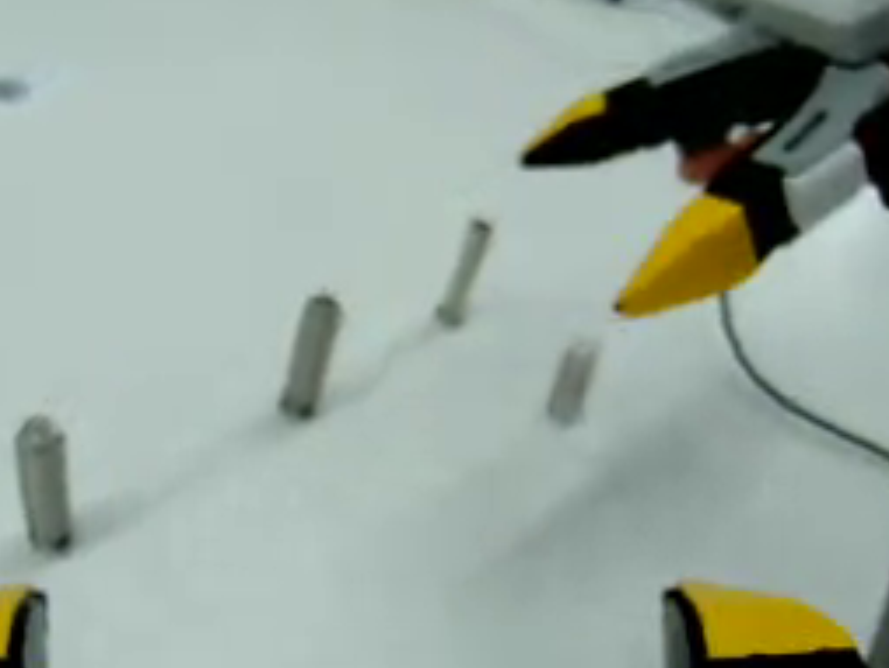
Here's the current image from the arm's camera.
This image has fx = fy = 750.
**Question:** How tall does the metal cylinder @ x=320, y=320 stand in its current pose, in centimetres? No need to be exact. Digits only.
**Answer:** 6

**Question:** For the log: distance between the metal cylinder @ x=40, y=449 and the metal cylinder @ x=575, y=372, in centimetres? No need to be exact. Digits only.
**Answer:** 24

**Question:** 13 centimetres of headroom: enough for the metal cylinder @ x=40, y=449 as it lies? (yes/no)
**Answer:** yes

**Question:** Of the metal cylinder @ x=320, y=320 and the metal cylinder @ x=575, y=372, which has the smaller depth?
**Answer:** metal cylinder @ x=320, y=320

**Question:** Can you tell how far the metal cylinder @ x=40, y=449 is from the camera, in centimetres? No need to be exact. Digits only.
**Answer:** 19

